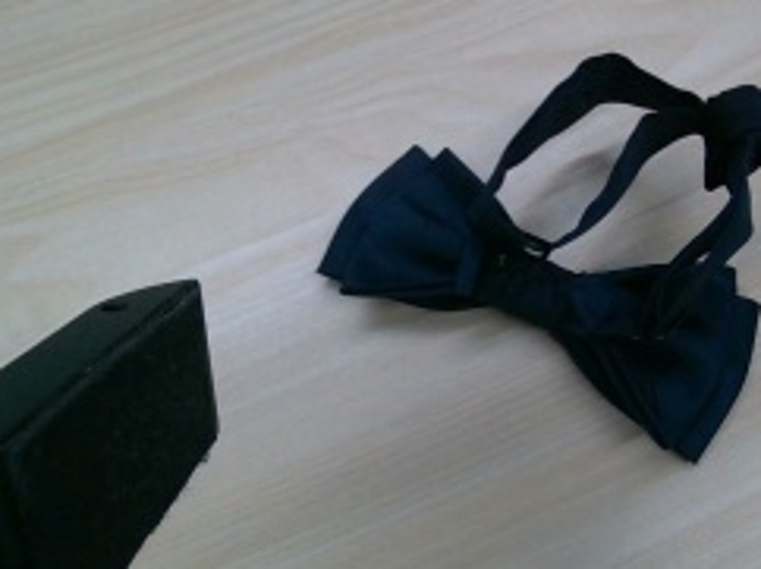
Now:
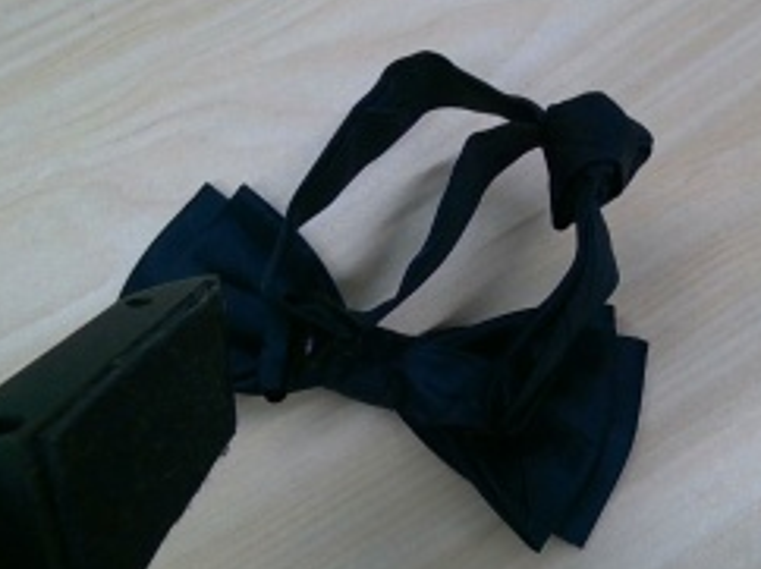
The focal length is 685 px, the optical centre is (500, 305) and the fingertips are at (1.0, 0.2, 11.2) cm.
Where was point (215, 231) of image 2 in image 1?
[420, 180]
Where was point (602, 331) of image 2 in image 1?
[725, 288]
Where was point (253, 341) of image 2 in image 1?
[449, 259]
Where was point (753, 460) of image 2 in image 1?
out of view
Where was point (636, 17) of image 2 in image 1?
out of view
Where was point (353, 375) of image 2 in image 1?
[527, 293]
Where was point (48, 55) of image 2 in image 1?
[300, 42]
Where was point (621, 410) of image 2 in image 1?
[735, 355]
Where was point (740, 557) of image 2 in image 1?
out of view
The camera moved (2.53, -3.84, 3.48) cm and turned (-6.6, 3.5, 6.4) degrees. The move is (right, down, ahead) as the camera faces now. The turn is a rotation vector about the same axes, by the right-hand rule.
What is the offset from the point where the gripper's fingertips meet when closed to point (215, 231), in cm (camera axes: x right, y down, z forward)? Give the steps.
Same point in image 1: (420, 180)
Lens distortion: small
With the camera's turn undone = (420, 180) rotated by (6.6, -3.5, -6.4) degrees = (356, 107)
Parallax in x = 356 - 215 = 141 px
Pixels from centre = 356 - 500 = -144 px
Depth = (focal length × move right - pixels from centre × move ahead) / parallax = (685 × 2.53 - (-144) × 3.48) / 141 = (1733.05 - (-501.12)) / 141 = 2234.17 / 141 = 15.8 cm
Right of the camera = (x - centre x) × depth / focal length = (215 - 500) × 15.8 / 685 = -6.6 cm
Down from the camera = (y - centre y) × depth / focal length = (231 - 305) × 15.8 / 685 = -1.7 cm
Offset = (right, down, depth) - fingertips = (-6.6, -1.7, 15.8) - (1.0, 0.2, 11.2) = (-7.6, -1.9, 4.6) cm
Would the fingertips close on that exact spot? no
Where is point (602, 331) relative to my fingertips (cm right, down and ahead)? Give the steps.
Same point in image 1: (725, 288)
Lens distortion: small
With the camera's turn undone = (725, 288) rotated by (6.6, -3.5, -6.4) degrees = (674, 187)
Parallax in y = 187 - 331 = -144 px
Pixels from centre = 187 - 305 = -118 px
Depth = (focal length × move down - pixels from centre × move ahead) / parallax = (685 × (-3.84) - (-118) × 3.48) / (-144) = (-2630.4 - (-410.64)) / (-144) = -2219.76 / (-144) = 15.4 cm
Right of the camera = (x - centre x) × depth / focal length = (602 - 500) × 15.4 / 685 = 2.3 cm
Down from the camera = (y - centre y) × depth / focal length = (331 - 305) × 15.4 / 685 = 0.6 cm
Offset = (right, down, depth) - fingertips = (2.3, 0.6, 15.4) - (1.0, 0.2, 11.2) = (1.3, 0.4, 4.2) cm
Would the fingertips close on that exact spot? no
